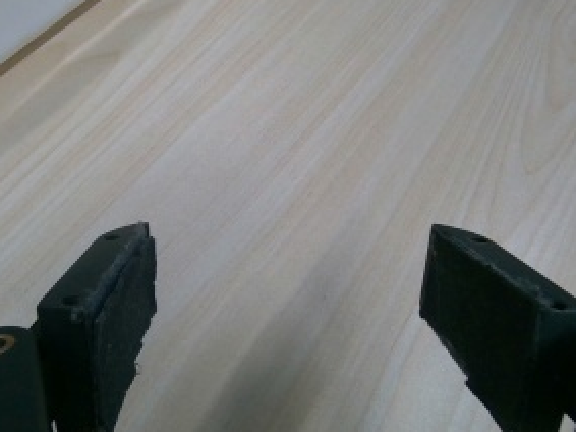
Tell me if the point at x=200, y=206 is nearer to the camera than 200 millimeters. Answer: Yes
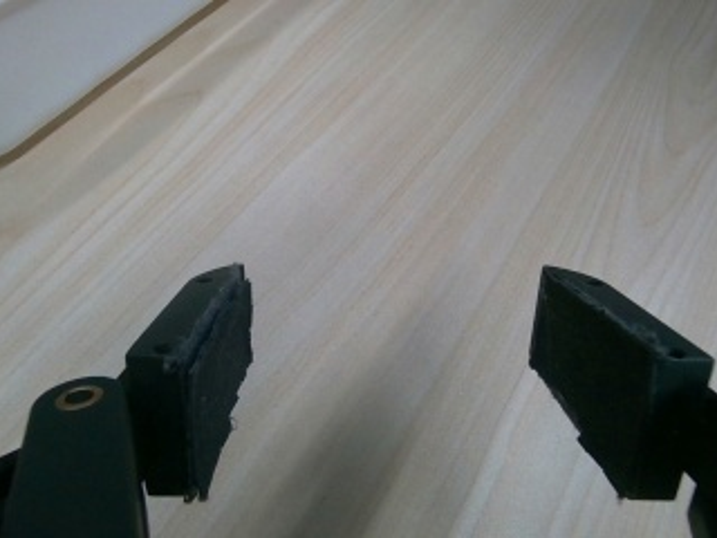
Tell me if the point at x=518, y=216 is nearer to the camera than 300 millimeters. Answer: Yes
